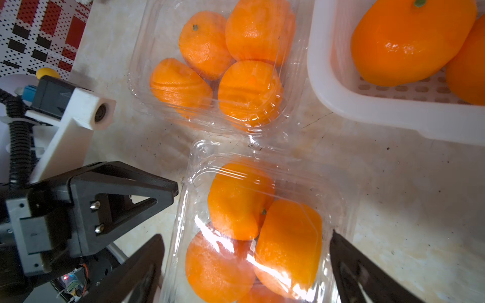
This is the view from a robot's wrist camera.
Prompt: Which half, top or bottom, does the orange at pixel (410, 35) occupy after the frame is given a three-quarter turn anticlockwise?
[a] bottom
[b] top
Response: a

Prompt: Should an alarm that triggers when the orange at pixel (410, 35) is right of the gripper in the camera view stay silent?
[a] no
[b] yes
Response: a

